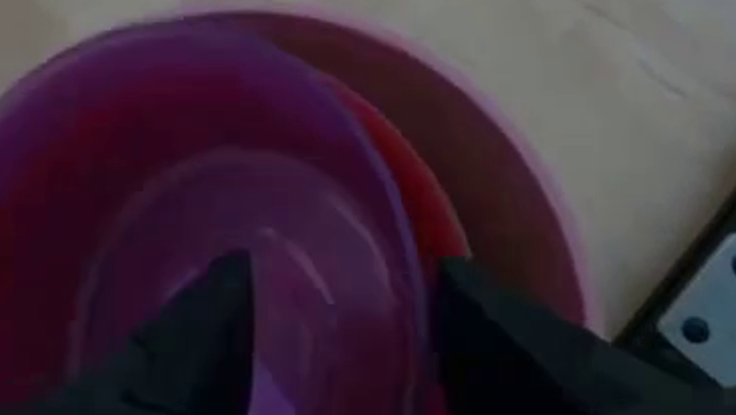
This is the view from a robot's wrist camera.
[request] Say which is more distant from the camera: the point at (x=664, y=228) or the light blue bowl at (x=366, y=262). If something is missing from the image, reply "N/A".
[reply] N/A
[request] Say the depth of the point at (x=117, y=303). In centimetres, please.
[reply] 13.3
[request] distance from camera to the point at (x=720, y=357)? In centimetres, please.
[reply] 25.7
[request] Looking at this photo, what's the depth of the purple bowl at (x=134, y=230)? In centimetres, please. If something is missing from the image, reply "N/A".
[reply] 13.1
